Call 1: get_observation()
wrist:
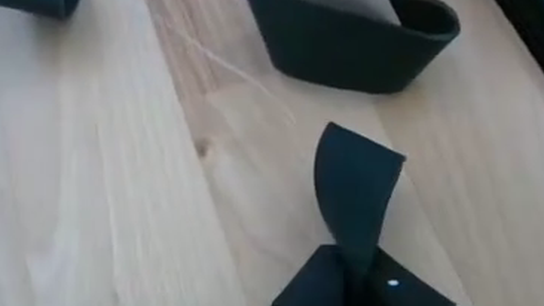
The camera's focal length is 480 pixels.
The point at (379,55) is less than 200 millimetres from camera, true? Yep
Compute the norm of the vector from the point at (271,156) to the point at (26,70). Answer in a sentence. In the real scene, the point at (271,156) and the point at (26,70) are separated by 74 millimetres, point to point.
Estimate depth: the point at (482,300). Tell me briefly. The depth at the point at (482,300) is 103 millimetres.
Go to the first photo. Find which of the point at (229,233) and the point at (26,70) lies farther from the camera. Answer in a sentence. Of the point at (229,233) and the point at (26,70), the camera is farther from the point at (26,70).
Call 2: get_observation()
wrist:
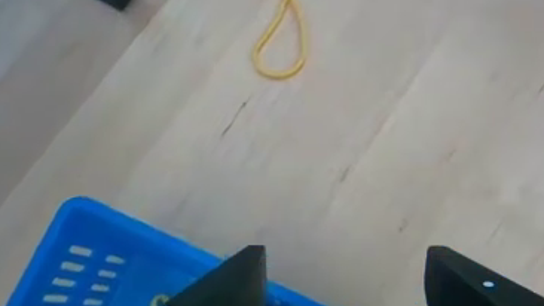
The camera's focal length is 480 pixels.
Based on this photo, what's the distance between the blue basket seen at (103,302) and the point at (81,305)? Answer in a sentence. The distance from the blue basket seen at (103,302) to the point at (81,305) is 14 millimetres.
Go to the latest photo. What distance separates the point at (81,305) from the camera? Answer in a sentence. The camera sees the point at (81,305) at a depth of 213 millimetres.
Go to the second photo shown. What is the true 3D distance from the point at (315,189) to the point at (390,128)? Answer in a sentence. The direct distance between the point at (315,189) and the point at (390,128) works out to 50 millimetres.
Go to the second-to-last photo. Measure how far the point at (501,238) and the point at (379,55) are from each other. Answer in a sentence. The distance separating the point at (501,238) and the point at (379,55) is roughly 52 millimetres.
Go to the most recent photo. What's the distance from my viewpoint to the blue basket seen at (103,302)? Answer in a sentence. The depth at the blue basket seen at (103,302) is 226 millimetres.
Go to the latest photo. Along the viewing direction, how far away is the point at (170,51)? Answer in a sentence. The distance from the camera to the point at (170,51) is 271 millimetres.
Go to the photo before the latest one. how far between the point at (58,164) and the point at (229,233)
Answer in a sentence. The real-world distance between the point at (58,164) and the point at (229,233) is approximately 49 millimetres.
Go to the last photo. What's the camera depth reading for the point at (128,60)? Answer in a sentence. By my estimate, the point at (128,60) is 272 millimetres from the camera.
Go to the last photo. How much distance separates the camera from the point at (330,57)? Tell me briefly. The depth at the point at (330,57) is 261 millimetres.
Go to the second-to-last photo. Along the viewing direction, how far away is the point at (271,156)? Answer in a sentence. The z-distance from the camera to the point at (271,156) is 122 millimetres.
